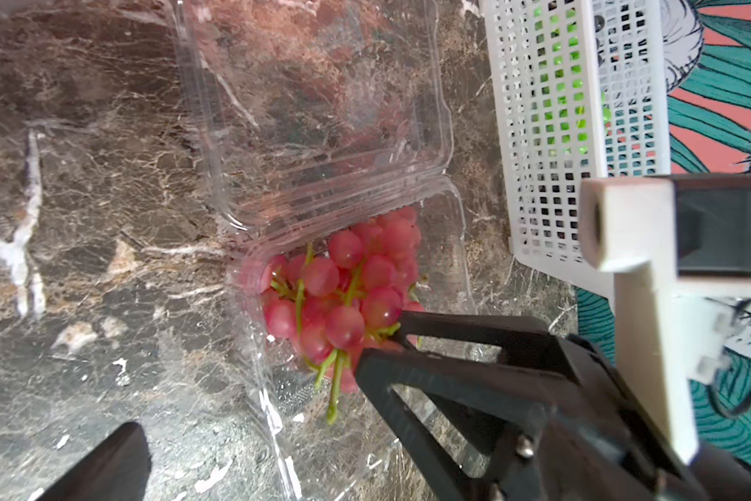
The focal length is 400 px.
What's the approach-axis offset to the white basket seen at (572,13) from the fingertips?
29.8 centimeters
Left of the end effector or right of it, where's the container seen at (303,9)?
left
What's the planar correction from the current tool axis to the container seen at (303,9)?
2.2 centimeters left, 8.2 centimeters up
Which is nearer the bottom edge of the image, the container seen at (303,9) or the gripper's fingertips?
the gripper's fingertips
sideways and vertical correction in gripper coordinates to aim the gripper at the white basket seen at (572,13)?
19.1 centimeters right, 7.8 centimeters up
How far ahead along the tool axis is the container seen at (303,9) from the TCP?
22.2 centimeters
